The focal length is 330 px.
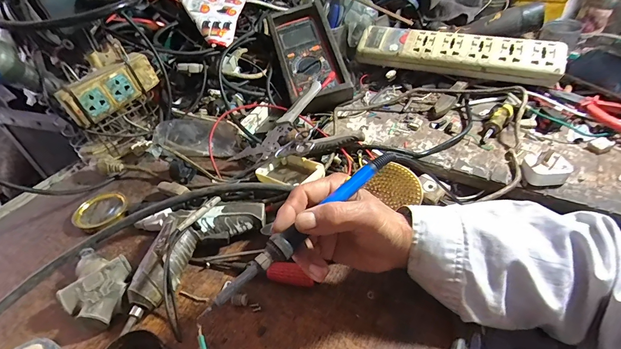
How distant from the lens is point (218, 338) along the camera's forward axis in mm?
329

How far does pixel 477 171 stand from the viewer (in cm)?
44.6

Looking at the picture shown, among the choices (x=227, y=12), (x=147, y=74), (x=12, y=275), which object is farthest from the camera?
(x=227, y=12)

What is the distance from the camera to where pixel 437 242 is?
11.82 inches

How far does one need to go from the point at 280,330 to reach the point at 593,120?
539mm

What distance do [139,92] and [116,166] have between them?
0.396ft

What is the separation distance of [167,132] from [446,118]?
1.515ft

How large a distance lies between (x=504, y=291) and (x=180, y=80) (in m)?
0.591

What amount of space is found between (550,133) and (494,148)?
98 mm

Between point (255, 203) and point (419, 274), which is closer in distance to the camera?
point (419, 274)

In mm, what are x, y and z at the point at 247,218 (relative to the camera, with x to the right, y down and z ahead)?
(-78, 54, 404)

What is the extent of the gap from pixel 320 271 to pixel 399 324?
0.119 m

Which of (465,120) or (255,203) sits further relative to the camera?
(465,120)

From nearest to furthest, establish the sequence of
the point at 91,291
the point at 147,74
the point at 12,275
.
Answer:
1. the point at 91,291
2. the point at 12,275
3. the point at 147,74

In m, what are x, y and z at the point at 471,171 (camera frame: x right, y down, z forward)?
(0.219, -0.005, 0.447)

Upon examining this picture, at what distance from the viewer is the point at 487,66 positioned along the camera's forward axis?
21.83 inches

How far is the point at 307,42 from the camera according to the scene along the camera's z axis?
1.999 feet

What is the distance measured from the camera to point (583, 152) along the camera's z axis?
1.513 ft

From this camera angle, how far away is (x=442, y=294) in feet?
1.008

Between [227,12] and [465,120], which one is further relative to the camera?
[227,12]

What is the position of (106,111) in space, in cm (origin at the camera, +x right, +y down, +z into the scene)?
(-30.1, -9.3, 48.4)

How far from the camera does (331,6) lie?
2.186ft

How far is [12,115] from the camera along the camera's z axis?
819 millimetres
